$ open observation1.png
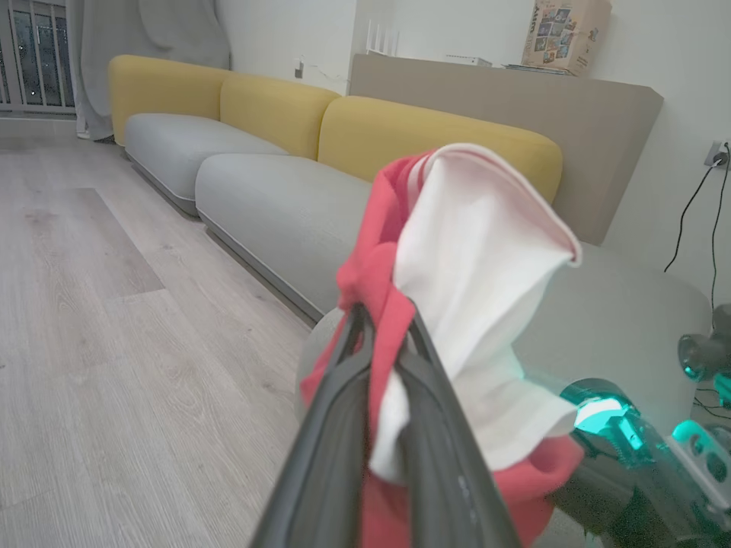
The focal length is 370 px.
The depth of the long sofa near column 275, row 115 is 2.13 metres.
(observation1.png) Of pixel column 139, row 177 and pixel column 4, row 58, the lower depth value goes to pixel column 139, row 177.
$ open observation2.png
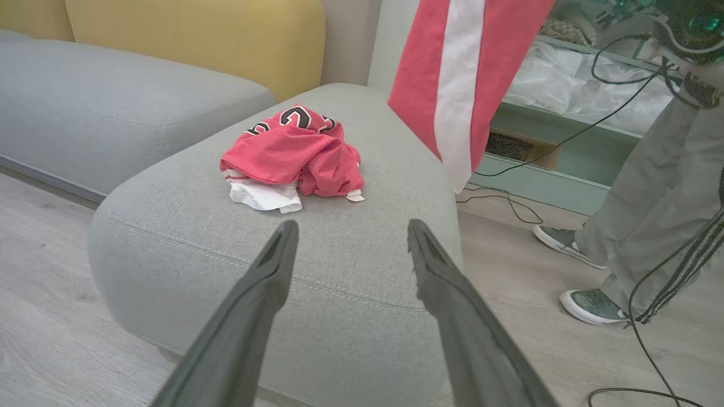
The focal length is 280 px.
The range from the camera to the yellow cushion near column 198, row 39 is 1.06 metres.
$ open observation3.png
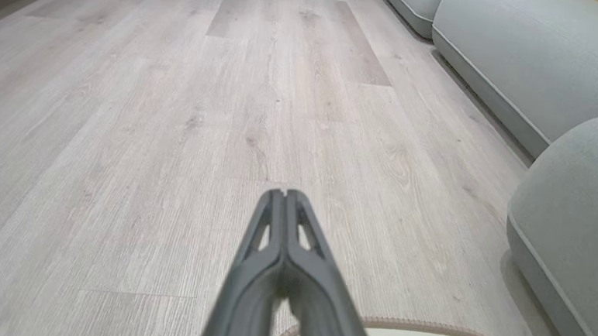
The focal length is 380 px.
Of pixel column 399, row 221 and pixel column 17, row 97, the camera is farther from pixel column 17, row 97.
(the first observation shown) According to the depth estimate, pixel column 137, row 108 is 2.38 metres from the camera.
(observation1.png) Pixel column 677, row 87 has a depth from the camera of 1.17 metres.
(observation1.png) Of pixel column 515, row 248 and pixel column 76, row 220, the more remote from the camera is pixel column 76, row 220.
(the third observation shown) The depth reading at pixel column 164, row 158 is 0.89 metres.
